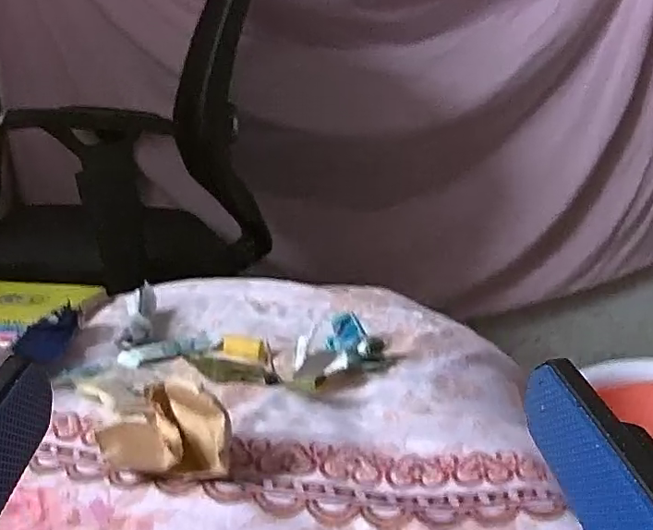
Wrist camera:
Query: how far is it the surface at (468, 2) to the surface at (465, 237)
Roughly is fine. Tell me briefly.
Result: Around 0.53 meters.
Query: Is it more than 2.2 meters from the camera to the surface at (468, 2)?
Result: no
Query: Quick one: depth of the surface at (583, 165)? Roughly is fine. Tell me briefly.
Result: 1.19 meters or so.
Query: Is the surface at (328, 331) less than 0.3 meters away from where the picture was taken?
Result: no
